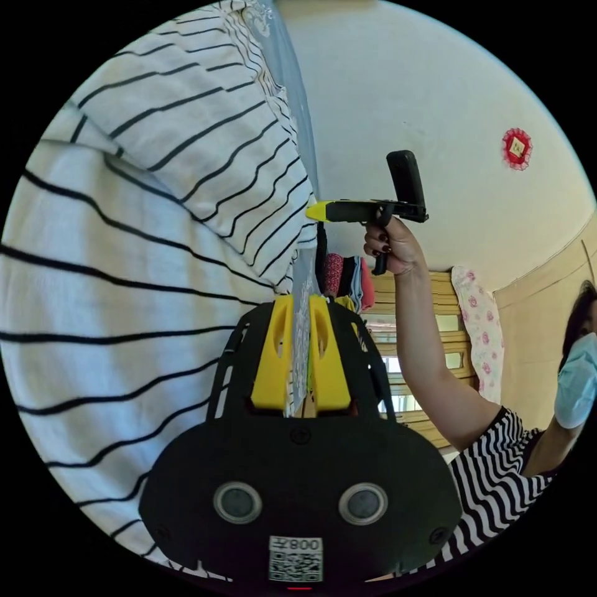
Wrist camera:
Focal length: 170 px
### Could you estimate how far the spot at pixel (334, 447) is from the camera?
Relative to the camera, the spot at pixel (334, 447) sits at a depth of 4.2 centimeters.

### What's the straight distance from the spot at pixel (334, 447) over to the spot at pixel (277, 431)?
The estimated distance from the spot at pixel (277, 431) to the spot at pixel (334, 447) is 1.9 centimeters.

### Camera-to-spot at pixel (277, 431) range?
The camera sees the spot at pixel (277, 431) at a depth of 4.7 centimeters.

